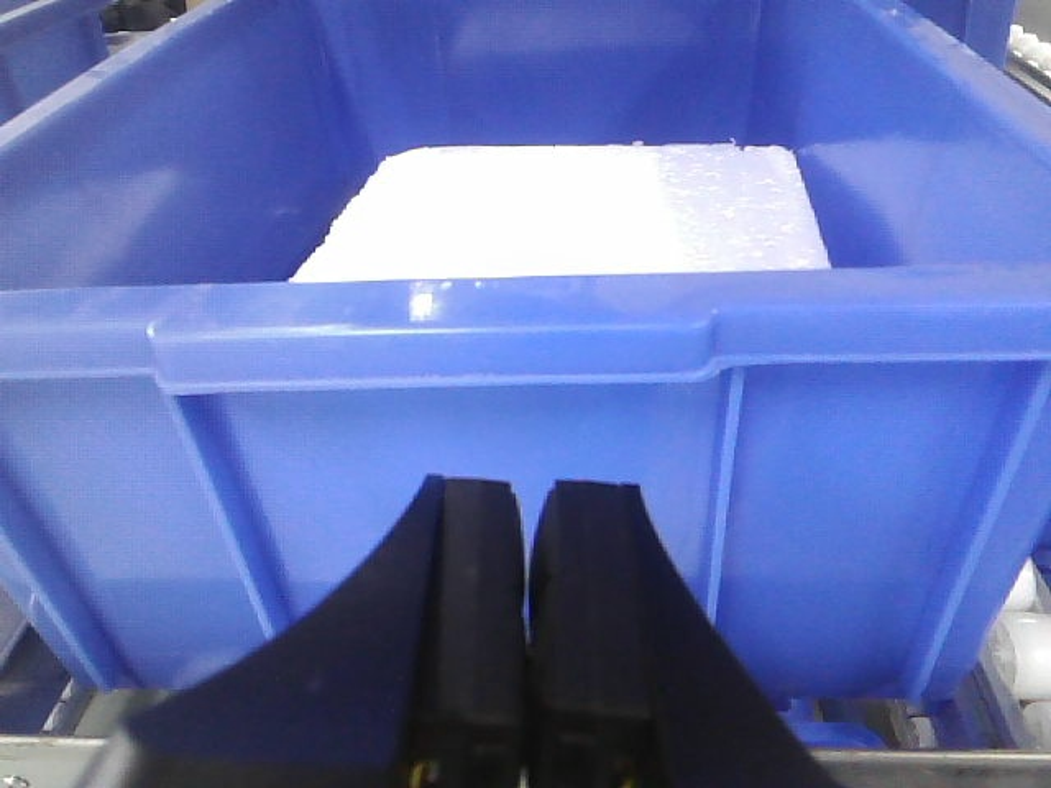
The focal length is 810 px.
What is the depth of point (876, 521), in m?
0.22
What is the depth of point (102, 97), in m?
0.32
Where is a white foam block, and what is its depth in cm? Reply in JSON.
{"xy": [567, 215], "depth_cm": 41.3}
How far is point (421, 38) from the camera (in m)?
0.59
